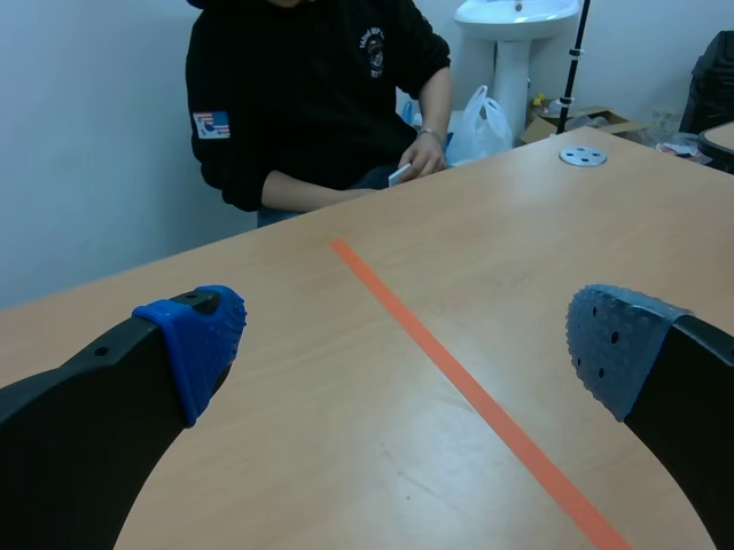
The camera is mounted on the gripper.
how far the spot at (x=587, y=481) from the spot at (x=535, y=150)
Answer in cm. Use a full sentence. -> Measured in 3D, the distance from the spot at (x=587, y=481) to the spot at (x=535, y=150) is 62.2cm.
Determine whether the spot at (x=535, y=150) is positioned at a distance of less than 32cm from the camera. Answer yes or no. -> no
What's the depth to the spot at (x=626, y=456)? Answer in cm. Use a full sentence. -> The picture puts the spot at (x=626, y=456) at a depth of 34.4cm.
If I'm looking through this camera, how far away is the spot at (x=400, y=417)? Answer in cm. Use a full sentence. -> The spot at (x=400, y=417) has a depth from the camera of 38.4cm.
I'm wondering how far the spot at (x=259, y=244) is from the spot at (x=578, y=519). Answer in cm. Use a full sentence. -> The distance separating the spot at (x=578, y=519) and the spot at (x=259, y=244) is roughly 47.6cm.
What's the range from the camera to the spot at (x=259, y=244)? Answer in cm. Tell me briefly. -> From the lens, the spot at (x=259, y=244) is about 61.4cm away.
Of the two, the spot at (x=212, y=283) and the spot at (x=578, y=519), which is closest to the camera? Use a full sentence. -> Of the spot at (x=578, y=519) and the spot at (x=212, y=283), the one nearer the lens is the spot at (x=578, y=519).
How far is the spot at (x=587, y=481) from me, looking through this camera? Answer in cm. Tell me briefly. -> The camera is separated from the spot at (x=587, y=481) by 33.0cm.
